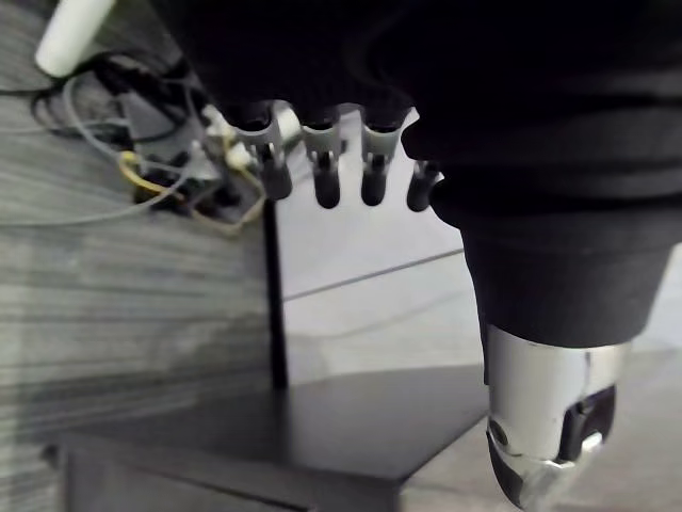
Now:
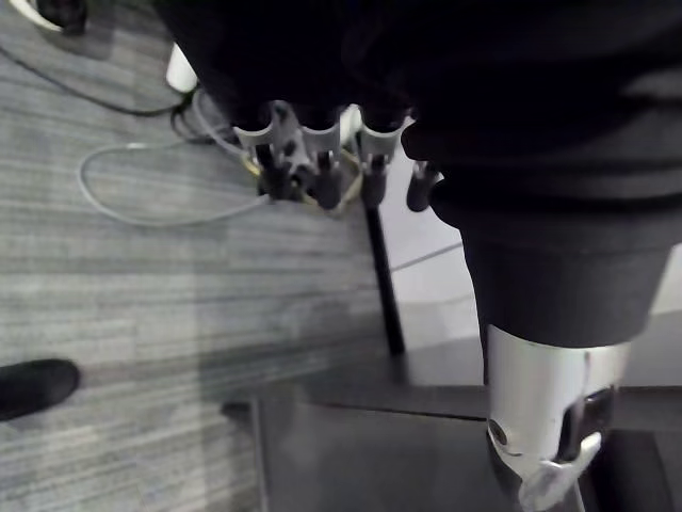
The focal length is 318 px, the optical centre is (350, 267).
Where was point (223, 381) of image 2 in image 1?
[49, 420]
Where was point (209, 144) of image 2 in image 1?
[77, 139]
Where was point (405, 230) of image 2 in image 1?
[303, 260]
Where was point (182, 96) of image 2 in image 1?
[52, 80]
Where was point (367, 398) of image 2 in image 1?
[158, 459]
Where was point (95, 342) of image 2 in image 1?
out of view
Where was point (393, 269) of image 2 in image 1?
[287, 298]
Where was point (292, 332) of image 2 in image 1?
[156, 362]
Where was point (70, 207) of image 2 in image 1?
out of view
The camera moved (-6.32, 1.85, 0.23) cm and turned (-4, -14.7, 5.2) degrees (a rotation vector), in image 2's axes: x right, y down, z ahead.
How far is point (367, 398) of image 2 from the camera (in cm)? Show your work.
Same point in image 1: (158, 459)
Lens distortion: small
Without the rotation = (158, 459) rotated by (4, 14.7, -5.2) degrees = (275, 424)
Shift in x = 275 − 367 = -92 px
Pixels from centre = 275 − 350 = -75 px
Depth = (focal length × move right − pixels from centre × move ahead) ÷ shift = (318 × (-6.32) − (-75) × 0.23) ÷ (-92) = (-2009.76 − (-17.25)) ÷ (-92) = -1992.51 ÷ (-92) = 21.7 cm
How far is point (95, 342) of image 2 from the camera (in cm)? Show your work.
Same point in image 1: out of view, so can't triangulate
Depth by eye ≈ 48.9 cm
